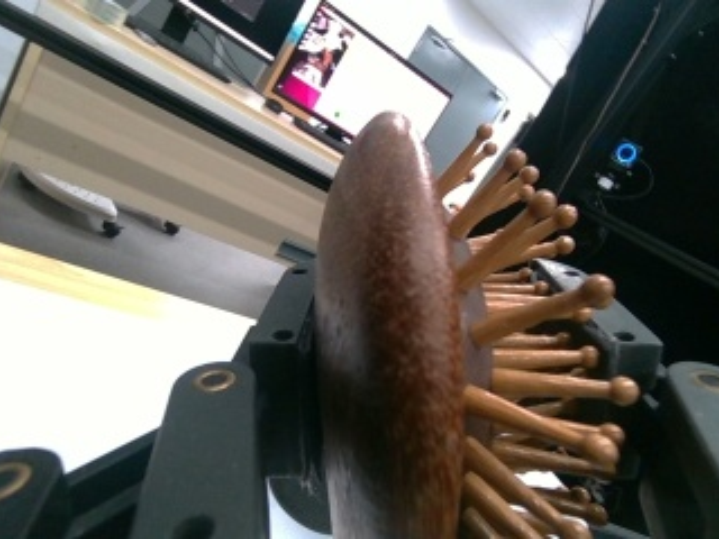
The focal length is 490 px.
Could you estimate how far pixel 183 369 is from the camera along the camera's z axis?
423 mm

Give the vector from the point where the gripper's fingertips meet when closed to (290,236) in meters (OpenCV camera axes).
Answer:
(-0.245, -0.118, 1.555)

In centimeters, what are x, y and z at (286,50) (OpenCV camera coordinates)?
(-25.3, -76.2, 170.3)

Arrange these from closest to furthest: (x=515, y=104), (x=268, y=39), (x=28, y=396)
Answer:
(x=28, y=396), (x=268, y=39), (x=515, y=104)

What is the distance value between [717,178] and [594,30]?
533mm

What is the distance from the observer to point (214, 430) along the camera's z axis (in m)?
0.062

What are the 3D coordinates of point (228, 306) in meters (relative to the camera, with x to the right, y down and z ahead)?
(-0.515, 0.146, 1.943)

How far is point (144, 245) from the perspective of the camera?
1995 millimetres

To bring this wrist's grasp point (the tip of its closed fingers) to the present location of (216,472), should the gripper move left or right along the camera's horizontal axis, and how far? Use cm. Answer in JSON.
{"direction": "left", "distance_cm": 3.1}

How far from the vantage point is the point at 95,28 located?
3.804 ft

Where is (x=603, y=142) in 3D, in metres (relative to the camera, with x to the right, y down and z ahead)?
(0.752, -0.392, 1.466)

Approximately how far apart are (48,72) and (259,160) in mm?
553

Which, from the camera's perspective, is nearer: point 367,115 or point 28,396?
point 28,396

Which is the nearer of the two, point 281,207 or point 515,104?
point 281,207

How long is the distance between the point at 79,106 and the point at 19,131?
15.8cm

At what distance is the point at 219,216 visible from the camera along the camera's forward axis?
1.550 m

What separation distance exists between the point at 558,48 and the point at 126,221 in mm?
4614

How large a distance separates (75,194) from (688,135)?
6.651 feet

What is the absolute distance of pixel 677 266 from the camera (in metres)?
1.241

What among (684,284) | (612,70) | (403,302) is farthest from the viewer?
(612,70)

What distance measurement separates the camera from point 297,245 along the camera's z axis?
169.4 centimetres

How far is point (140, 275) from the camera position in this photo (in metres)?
1.784

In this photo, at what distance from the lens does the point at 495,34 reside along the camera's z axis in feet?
15.801

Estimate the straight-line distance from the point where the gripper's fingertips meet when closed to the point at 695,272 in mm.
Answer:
1369

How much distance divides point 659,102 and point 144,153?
1.540m

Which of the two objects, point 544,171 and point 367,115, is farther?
point 367,115

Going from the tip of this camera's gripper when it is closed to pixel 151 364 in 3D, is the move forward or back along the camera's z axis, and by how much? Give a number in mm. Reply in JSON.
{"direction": "forward", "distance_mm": 292}
